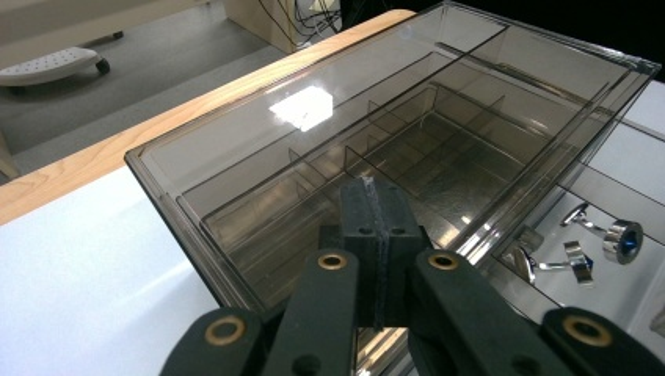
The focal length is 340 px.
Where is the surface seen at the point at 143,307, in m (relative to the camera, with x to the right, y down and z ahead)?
(-0.118, 0.074, 0.210)

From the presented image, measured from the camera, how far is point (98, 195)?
10.59 inches

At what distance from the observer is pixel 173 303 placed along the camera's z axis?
0.714ft

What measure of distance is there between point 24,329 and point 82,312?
0.03 metres

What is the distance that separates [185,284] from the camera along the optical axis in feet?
0.75

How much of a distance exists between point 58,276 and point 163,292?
0.06 metres

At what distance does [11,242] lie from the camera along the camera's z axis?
221mm

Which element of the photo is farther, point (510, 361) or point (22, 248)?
point (22, 248)

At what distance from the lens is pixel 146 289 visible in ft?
0.72

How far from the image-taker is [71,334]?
0.615 feet

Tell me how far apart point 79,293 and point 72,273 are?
0.02 meters

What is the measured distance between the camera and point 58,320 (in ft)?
0.63

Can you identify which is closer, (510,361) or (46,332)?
(510,361)

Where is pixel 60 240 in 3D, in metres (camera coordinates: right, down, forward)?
(-0.186, 0.036, 0.230)

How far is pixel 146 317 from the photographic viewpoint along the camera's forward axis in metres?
0.21

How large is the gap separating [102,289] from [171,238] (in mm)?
54

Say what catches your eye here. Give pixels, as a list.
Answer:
- smoked organizer box (328,157)

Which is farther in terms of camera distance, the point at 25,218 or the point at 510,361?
the point at 25,218
